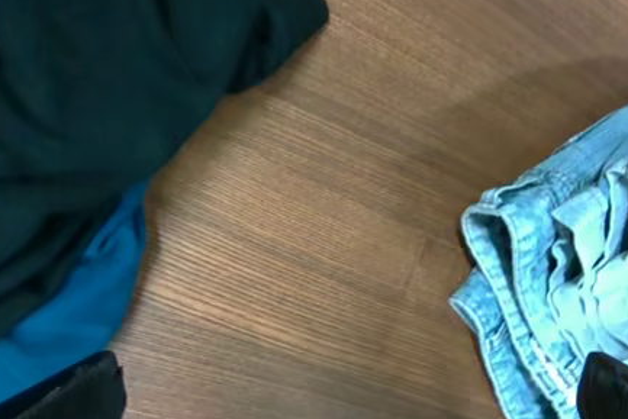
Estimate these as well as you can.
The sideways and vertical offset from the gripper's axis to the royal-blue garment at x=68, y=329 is 0.13 metres to the left and 0.07 metres down.
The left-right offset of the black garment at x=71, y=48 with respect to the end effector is 0.11 metres to the left.
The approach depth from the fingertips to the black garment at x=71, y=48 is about 0.12 metres.
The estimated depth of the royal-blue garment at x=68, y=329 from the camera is 0.21 metres.
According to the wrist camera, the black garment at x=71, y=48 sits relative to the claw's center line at 0.05 metres up.
